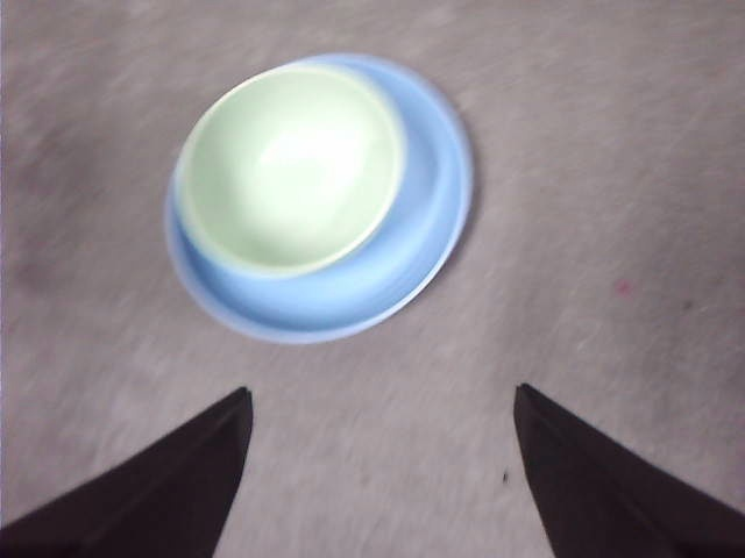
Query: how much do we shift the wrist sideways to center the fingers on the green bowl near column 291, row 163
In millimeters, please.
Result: From here, 66 mm left.
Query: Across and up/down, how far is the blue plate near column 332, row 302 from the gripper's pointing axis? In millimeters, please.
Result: You'd move 34 mm left and 70 mm down.
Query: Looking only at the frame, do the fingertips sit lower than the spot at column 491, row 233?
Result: Yes.
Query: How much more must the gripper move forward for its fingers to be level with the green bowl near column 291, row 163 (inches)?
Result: Estimated 11.2 in.
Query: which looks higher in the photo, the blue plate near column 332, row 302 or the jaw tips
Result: In the photo, the blue plate near column 332, row 302 appears higher than the jaw tips.
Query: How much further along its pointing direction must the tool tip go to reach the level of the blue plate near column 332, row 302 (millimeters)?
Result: The blue plate near column 332, row 302: 216 mm.
